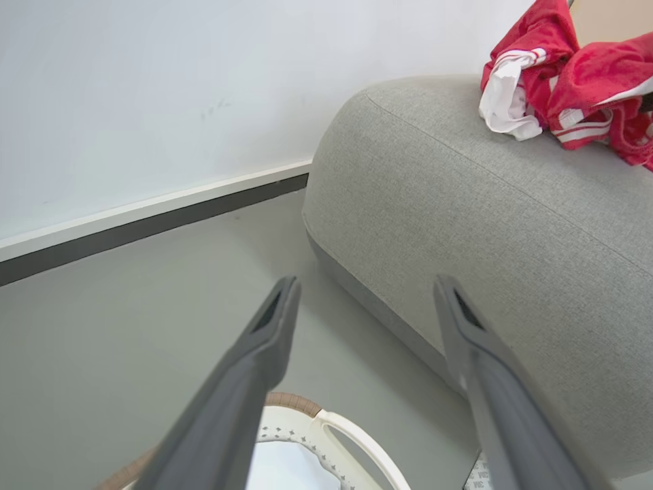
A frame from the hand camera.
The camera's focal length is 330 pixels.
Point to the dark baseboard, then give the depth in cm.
<129, 229>, 56.5cm
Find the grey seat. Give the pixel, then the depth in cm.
<534, 272>, 30.0cm
